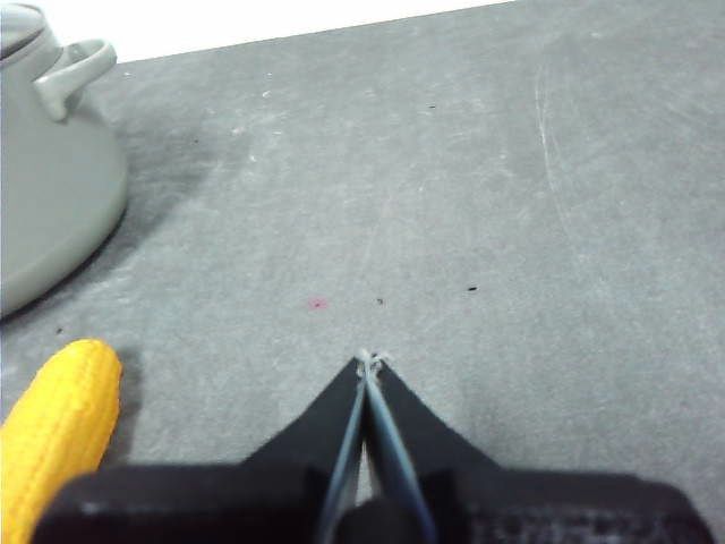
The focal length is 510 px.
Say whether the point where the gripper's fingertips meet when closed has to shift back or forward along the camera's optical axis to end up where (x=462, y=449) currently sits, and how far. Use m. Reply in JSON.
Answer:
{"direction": "back", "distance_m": 0.049}

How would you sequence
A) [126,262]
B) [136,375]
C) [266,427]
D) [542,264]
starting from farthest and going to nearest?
[126,262] > [542,264] > [136,375] > [266,427]

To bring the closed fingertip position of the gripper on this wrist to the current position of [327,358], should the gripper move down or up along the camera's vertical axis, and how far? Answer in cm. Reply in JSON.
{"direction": "down", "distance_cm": 2.0}

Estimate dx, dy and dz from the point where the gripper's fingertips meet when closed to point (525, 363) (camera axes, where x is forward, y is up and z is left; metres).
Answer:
(0.114, -0.019, -0.074)

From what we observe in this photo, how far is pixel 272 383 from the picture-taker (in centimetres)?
26.0

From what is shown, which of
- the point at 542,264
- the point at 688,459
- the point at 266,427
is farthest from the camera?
the point at 542,264

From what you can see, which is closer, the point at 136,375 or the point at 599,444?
the point at 599,444

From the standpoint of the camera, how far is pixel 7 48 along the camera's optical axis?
0.28 m

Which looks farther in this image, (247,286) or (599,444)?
(247,286)

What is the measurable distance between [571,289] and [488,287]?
0.04 m

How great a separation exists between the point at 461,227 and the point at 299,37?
47.4 cm

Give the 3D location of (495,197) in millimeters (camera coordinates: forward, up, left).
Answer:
(353, 50, -86)

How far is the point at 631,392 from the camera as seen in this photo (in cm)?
22.8

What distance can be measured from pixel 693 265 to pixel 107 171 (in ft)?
1.20

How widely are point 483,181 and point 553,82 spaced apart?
0.17 m

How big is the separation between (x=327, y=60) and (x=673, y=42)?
362 millimetres

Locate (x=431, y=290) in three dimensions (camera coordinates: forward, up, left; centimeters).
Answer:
(29.4, -1.2, -3.4)

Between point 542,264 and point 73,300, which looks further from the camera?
point 73,300

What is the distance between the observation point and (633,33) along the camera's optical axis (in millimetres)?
531

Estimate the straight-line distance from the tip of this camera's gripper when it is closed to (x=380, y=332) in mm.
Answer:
142

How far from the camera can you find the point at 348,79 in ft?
1.79

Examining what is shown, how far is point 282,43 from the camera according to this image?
67.0 centimetres

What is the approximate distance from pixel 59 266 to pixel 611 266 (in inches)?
12.91

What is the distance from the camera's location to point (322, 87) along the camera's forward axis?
54.0 cm

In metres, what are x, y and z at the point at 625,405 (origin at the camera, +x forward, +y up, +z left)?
(0.224, -0.059, -0.111)

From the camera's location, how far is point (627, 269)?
0.933ft

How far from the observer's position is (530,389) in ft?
0.78
